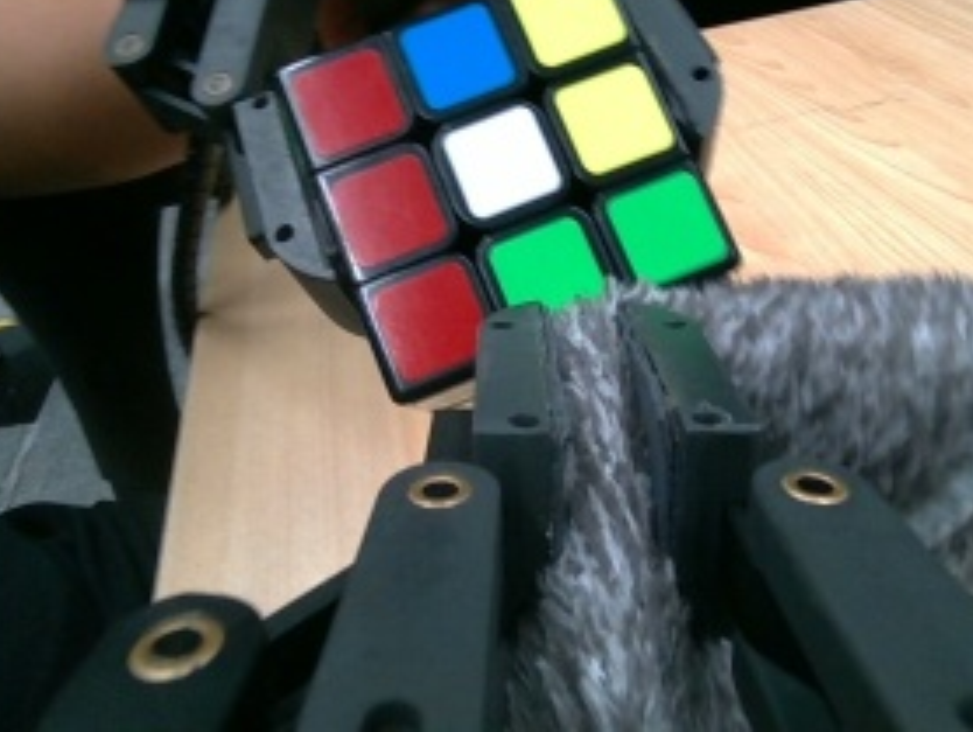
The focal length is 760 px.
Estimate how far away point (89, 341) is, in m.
0.427
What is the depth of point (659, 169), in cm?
12.6
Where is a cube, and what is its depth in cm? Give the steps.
Pixel: (498, 169)
Opposite edges: (457, 181), (548, 143)
Size in the image = √((548 - 457)² + (181 - 143)²) = 99 px
Physical size ≈ 1.6 cm
Distance = focal length · physical size / size in the image = 760 · 1.6 / 99 = 12.3 cm
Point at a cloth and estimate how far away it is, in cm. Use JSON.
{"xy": [901, 380], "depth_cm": 8.1}
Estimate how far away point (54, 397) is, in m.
1.252
